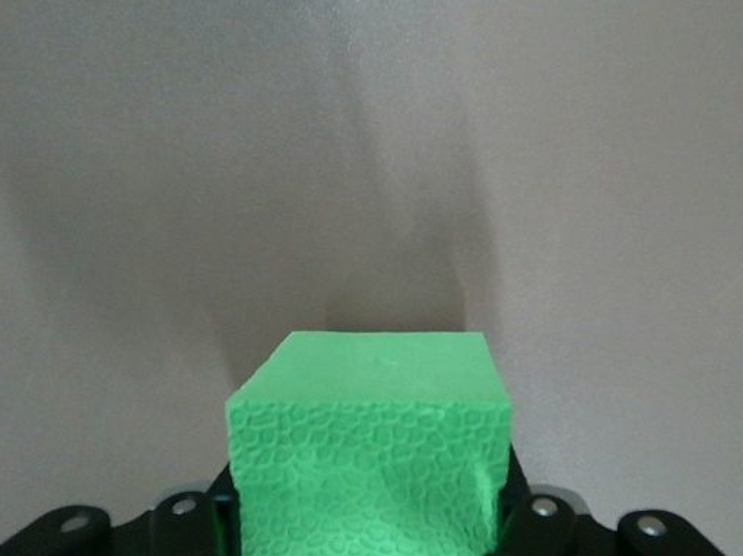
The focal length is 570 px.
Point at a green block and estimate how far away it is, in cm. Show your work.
Position in the image: (370, 439)
Opposite edges: (231, 468), (505, 468)
Size in the image = 505 − 231 = 274 px
Physical size ≈ 5.9 cm
Depth = focal length × physical size ÷ size in the image = 570 × 5.9 ÷ 274 = 12.3 cm
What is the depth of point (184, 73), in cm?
17.2
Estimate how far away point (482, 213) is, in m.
0.18
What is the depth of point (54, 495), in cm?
18.6
